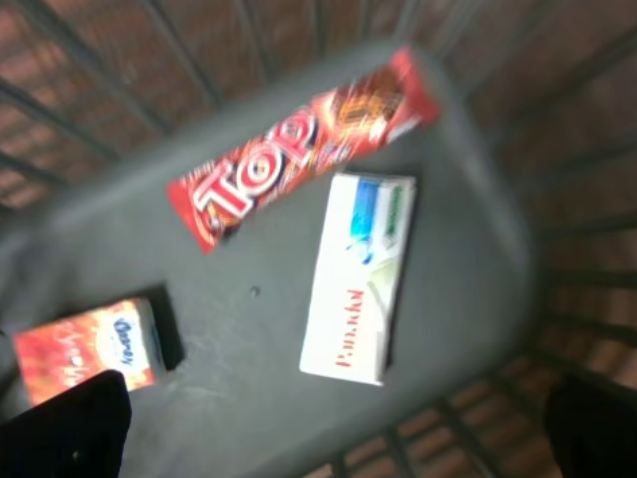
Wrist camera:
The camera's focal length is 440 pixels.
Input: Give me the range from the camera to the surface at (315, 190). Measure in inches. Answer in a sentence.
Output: From the lens, the surface at (315, 190) is about 11.4 inches away.
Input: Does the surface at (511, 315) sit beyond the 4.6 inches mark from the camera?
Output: yes
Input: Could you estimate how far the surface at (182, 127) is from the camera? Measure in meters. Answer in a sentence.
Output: From where the picture was taken, the surface at (182, 127) is about 0.278 meters away.
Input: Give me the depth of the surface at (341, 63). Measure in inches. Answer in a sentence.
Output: Looking through the camera, the surface at (341, 63) is about 11.2 inches away.
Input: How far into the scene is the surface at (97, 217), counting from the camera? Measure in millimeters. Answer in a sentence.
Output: The depth of the surface at (97, 217) is 293 millimeters.
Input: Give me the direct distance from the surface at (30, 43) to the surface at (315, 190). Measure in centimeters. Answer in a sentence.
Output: The segment joining the surface at (30, 43) and the surface at (315, 190) has a length of 16.7 centimeters.
